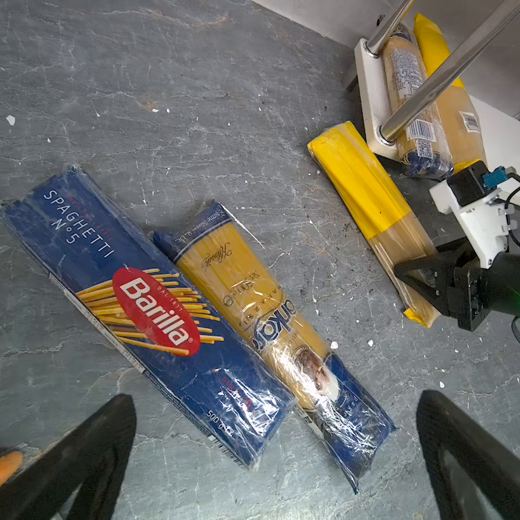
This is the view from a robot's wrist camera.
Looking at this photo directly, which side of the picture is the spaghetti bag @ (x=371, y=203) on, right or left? right
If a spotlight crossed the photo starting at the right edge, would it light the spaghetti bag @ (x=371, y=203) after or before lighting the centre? before
